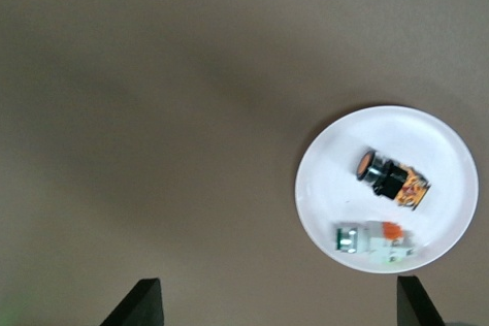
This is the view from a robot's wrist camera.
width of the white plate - 18.7 cm.
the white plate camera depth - 42.6 cm.
